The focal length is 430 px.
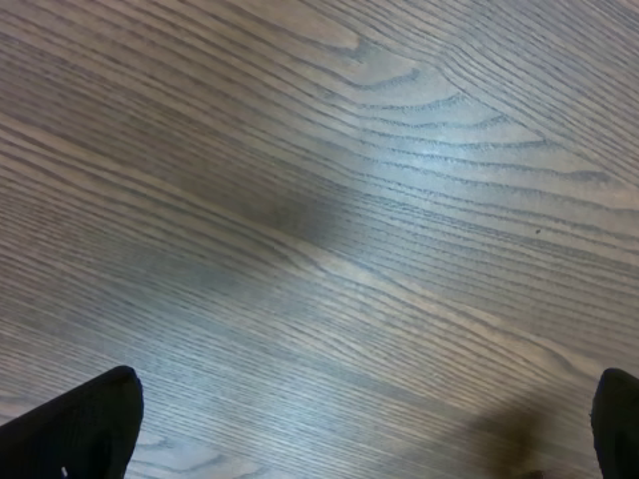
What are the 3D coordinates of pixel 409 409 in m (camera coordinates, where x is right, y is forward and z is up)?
(0.064, 0.303, -0.121)

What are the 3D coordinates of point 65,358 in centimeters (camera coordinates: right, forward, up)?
(-15.6, 28.2, -7.4)

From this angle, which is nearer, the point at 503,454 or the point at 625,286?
the point at 625,286

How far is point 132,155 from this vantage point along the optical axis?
0.838ft

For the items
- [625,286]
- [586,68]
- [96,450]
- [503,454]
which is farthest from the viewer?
[503,454]

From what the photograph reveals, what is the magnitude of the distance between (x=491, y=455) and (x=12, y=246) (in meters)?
0.35

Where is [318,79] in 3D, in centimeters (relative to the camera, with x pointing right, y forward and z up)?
(0.0, 25.0, 9.2)

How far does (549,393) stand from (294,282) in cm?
20.8

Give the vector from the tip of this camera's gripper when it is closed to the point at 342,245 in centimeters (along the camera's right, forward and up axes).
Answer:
(0.7, 17.8, 3.0)

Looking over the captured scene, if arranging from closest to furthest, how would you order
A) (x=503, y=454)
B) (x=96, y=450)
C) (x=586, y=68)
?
1. (x=96, y=450)
2. (x=586, y=68)
3. (x=503, y=454)

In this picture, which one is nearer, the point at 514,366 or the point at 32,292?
the point at 32,292

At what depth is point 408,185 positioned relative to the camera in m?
0.27

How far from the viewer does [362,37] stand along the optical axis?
0.807ft

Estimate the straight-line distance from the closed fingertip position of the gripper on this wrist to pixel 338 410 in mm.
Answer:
223

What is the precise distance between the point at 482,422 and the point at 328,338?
5.36 inches

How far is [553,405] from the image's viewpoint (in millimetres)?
309

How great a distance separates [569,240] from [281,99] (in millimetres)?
210

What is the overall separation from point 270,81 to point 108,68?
0.09 m

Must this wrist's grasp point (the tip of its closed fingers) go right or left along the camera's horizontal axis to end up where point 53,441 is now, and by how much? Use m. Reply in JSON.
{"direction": "left", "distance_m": 0.049}

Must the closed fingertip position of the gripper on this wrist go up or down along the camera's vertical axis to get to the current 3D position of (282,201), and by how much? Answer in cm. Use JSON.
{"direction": "up", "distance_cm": 5.7}

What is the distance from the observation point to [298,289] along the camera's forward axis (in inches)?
10.96

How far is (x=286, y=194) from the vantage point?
0.868 feet

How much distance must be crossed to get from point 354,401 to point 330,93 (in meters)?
0.20

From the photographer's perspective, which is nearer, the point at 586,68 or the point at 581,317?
the point at 586,68

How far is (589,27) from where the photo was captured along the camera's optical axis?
24.9 cm

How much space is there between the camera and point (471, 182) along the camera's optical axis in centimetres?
26.8

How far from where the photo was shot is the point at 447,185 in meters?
0.27
